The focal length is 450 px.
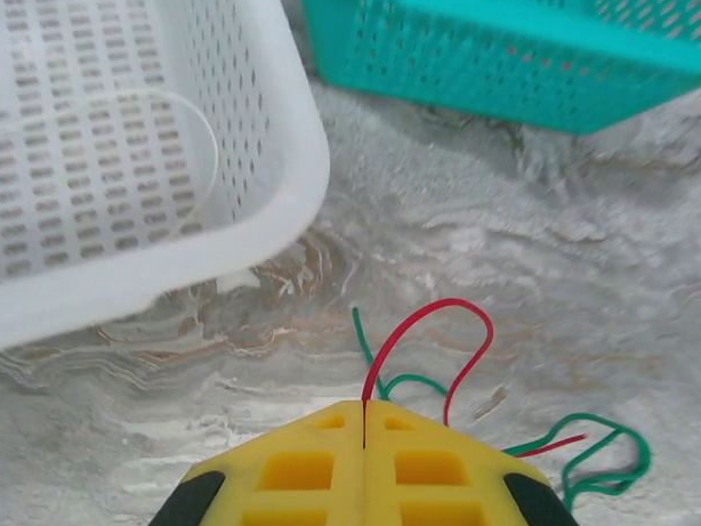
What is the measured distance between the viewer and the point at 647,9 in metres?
0.283

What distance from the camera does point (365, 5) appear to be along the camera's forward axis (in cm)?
18.8

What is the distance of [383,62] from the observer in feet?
0.782

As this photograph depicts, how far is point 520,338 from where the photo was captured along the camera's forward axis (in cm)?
24.7

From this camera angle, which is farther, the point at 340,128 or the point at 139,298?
the point at 340,128

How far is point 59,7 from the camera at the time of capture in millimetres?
259

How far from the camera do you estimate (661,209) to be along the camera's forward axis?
294 millimetres

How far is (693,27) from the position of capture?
25.1cm

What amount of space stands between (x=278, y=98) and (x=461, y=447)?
0.121 m

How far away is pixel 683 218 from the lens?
0.295m

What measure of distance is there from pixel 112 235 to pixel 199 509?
0.651ft

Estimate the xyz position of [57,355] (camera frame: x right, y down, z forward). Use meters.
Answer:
(-0.135, 0.043, 0.206)

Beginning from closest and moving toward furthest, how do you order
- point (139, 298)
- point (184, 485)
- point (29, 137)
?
point (184, 485), point (139, 298), point (29, 137)

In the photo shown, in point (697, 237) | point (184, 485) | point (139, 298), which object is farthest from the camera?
point (697, 237)

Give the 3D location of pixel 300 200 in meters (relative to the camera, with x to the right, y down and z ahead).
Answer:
(-0.015, -0.019, 0.136)

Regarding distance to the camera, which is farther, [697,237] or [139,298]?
[697,237]

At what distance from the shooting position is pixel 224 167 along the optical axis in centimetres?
22.2

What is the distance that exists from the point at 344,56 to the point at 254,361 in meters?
0.167

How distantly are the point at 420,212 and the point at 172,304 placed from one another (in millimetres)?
144

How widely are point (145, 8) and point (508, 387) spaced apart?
0.305 meters

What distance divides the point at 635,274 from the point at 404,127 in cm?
17.1

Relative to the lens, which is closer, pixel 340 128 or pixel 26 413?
pixel 26 413

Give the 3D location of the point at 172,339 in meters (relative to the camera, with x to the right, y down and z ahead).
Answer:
(-0.086, 0.037, 0.217)
